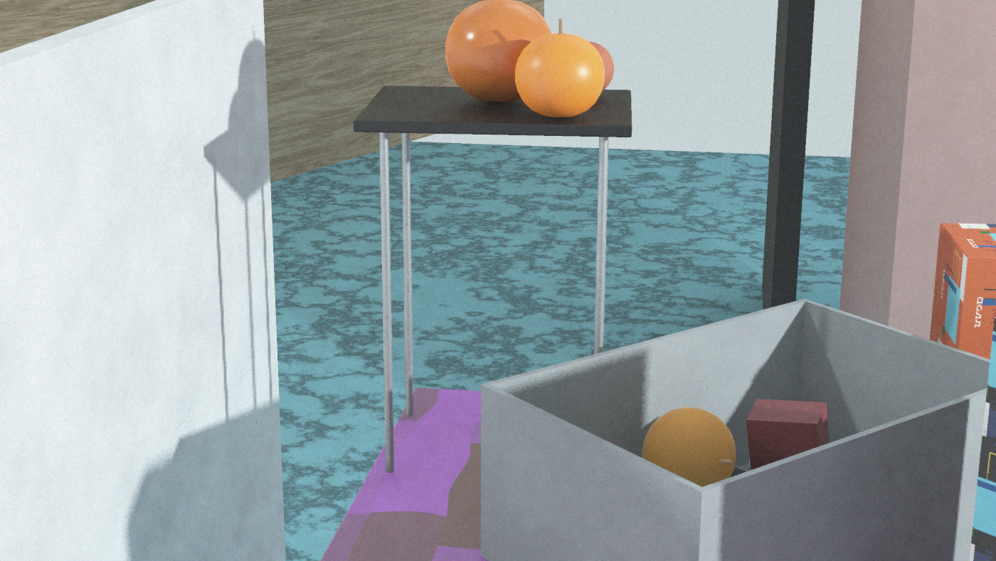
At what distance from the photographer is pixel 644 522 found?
0.88 meters

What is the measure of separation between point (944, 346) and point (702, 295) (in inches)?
113.67

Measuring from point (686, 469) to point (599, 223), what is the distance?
0.19 metres

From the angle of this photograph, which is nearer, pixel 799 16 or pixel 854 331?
pixel 854 331

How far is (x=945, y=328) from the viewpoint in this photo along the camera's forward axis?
3.832 feet

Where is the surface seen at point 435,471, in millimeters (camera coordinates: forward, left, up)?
(1147, 47, -141)

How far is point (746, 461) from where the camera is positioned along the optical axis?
115.5 cm

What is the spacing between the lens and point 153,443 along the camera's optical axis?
3.438ft

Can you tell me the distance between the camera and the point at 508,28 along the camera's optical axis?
1.08 meters

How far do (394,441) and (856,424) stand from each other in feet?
1.14

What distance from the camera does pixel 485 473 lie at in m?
1.00

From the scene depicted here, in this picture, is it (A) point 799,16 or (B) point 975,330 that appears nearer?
(B) point 975,330

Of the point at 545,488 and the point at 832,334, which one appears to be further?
the point at 832,334

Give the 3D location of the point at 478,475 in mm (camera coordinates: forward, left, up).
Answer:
(1140, 14, -143)

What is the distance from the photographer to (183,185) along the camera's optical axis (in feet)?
3.55

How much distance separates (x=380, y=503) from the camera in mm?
1095

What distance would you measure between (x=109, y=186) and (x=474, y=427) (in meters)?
0.39
